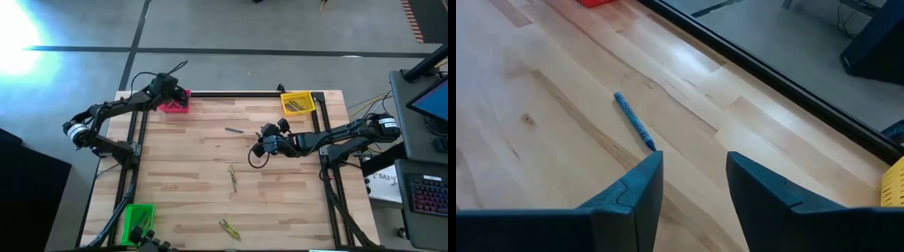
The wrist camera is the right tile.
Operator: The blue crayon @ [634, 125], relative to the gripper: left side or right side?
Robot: left
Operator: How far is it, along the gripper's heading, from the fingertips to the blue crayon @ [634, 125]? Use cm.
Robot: 14.8
